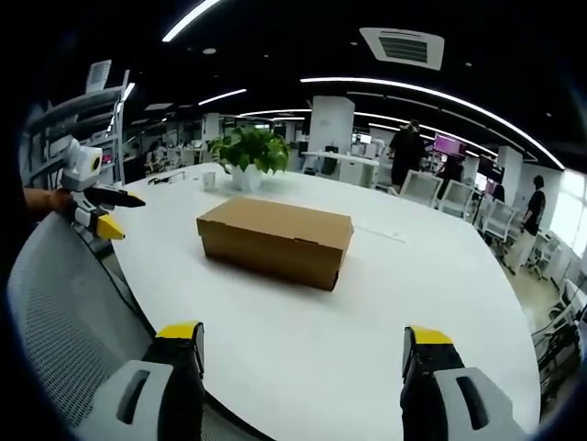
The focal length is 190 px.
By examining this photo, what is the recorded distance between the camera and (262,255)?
0.349m

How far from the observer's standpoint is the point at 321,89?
14.412 feet

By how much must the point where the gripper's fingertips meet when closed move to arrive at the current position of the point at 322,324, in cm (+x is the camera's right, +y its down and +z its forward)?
(1.9, 8.0, 14.5)

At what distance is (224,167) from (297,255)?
78.2 cm

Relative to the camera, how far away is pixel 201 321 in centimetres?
24.9

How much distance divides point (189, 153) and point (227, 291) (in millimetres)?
6179

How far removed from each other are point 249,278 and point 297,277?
0.092 metres

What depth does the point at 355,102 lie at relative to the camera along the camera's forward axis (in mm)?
4940

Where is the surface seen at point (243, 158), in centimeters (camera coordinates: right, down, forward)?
(-23.0, -30.1, 69.4)

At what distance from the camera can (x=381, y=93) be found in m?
3.913

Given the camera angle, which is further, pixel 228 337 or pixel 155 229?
pixel 155 229

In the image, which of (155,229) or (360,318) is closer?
(360,318)

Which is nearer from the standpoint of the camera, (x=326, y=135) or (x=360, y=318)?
(x=360, y=318)

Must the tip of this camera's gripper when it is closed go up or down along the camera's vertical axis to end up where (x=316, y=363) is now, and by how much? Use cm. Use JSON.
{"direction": "down", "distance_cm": 11.1}

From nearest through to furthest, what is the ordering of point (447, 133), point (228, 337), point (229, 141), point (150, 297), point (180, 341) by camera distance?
point (180, 341) < point (228, 337) < point (150, 297) < point (229, 141) < point (447, 133)

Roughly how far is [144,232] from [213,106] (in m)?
6.654

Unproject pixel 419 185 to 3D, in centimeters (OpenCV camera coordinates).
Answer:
(127.1, -54.6, 178.0)

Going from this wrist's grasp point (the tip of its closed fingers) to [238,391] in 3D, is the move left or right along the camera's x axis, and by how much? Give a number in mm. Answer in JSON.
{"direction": "left", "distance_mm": 86}

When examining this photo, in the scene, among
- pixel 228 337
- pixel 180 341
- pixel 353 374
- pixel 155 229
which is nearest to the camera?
pixel 180 341

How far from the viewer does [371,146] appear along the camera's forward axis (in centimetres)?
514.0

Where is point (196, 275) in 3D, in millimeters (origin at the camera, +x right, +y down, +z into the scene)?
(-208, 78, 339)

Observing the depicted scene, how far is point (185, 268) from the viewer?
0.350 metres

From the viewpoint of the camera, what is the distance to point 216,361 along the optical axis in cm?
19.6

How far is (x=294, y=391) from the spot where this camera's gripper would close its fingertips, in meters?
0.138

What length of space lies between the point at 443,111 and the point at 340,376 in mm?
6117

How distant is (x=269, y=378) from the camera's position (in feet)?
0.618

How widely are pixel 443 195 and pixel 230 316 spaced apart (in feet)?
8.826
